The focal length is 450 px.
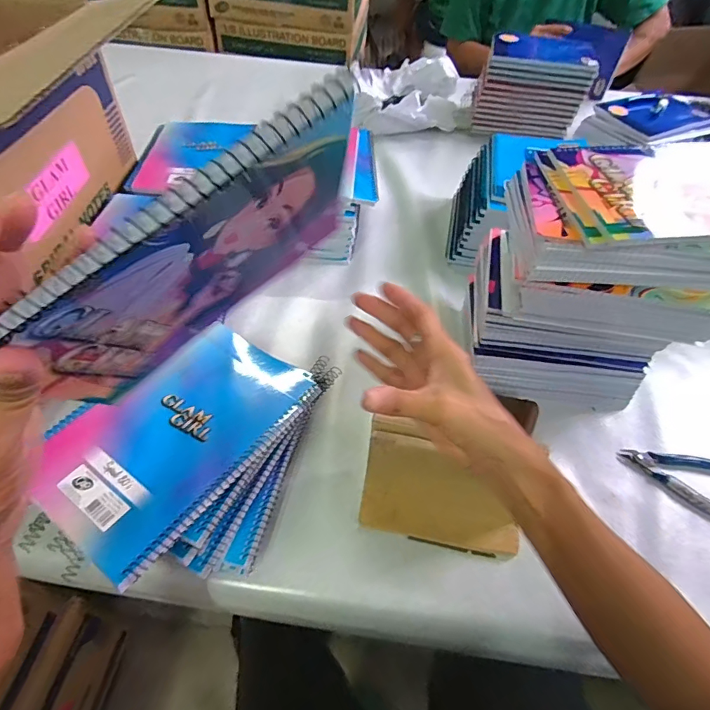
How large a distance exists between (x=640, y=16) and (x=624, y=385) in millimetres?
1205

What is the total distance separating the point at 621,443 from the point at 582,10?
4.158 feet

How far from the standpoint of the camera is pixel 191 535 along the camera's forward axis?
0.355 m

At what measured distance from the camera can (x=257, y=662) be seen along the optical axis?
54.2 centimetres

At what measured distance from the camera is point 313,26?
1.284 m

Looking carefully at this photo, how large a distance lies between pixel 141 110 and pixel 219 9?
1.733ft

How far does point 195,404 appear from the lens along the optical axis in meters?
0.412

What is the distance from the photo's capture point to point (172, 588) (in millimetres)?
421

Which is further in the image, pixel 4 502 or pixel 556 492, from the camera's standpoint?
pixel 556 492

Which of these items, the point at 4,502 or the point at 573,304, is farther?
the point at 573,304

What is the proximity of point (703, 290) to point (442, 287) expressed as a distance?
0.325 metres

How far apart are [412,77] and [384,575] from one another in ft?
3.508

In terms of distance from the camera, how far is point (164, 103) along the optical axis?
1070 mm

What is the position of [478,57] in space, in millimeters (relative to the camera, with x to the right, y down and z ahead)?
(360, -871, 1302)

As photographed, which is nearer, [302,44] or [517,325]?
[517,325]

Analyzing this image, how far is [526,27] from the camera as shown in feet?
4.055

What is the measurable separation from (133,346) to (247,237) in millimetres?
93

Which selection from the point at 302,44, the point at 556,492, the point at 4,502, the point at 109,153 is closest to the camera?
the point at 4,502

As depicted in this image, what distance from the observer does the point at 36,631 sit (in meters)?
0.680

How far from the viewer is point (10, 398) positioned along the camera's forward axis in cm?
17.1

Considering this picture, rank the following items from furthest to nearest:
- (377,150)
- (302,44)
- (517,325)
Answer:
(302,44) → (377,150) → (517,325)

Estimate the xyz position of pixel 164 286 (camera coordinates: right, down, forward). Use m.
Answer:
(-0.094, -0.034, 0.220)

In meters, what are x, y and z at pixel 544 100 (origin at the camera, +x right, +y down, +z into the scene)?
(0.392, -0.527, 0.924)
